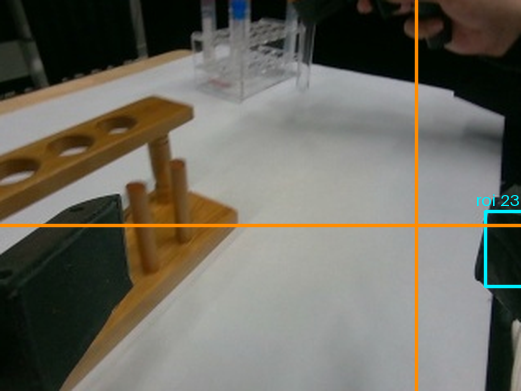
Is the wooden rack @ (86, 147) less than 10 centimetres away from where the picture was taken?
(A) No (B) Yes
(A)
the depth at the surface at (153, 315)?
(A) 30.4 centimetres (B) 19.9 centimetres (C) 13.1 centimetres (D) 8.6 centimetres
(B)
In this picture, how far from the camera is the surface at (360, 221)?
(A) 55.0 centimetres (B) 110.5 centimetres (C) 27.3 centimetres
(C)
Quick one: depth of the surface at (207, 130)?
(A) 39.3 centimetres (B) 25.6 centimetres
(A)
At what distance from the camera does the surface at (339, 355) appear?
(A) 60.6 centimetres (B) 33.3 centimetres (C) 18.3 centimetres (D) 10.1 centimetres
(C)
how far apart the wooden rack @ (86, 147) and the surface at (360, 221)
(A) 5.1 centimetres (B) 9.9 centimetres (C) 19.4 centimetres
(C)
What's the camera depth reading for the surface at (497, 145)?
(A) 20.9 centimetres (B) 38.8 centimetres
(B)
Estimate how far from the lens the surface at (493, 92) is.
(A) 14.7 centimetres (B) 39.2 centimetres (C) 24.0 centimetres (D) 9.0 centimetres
(B)
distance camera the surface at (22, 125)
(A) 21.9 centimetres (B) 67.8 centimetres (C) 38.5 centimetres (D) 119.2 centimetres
(C)
